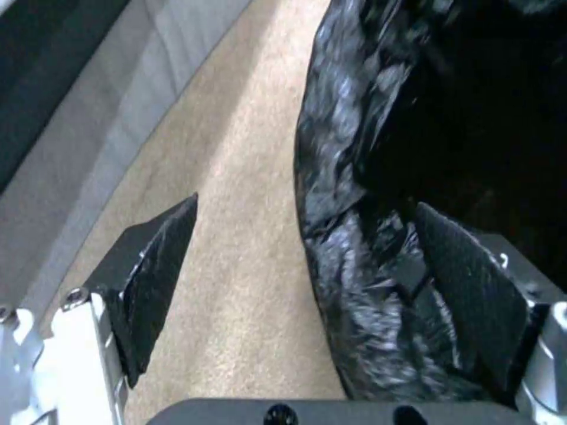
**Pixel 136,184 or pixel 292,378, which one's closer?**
For pixel 292,378 versus pixel 136,184, closer to the camera is pixel 292,378.

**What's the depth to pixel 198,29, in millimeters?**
From where the picture was taken, pixel 198,29 is about 483mm away.

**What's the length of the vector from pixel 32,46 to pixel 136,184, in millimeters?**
A string stretched from pixel 32,46 to pixel 136,184 would measure 241mm.

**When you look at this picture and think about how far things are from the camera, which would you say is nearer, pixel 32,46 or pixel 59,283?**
When pixel 32,46 and pixel 59,283 are compared by distance to the camera, the closer is pixel 32,46.

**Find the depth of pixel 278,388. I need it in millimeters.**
The image puts pixel 278,388 at a depth of 341mm.

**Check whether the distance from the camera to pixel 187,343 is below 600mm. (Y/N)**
Y

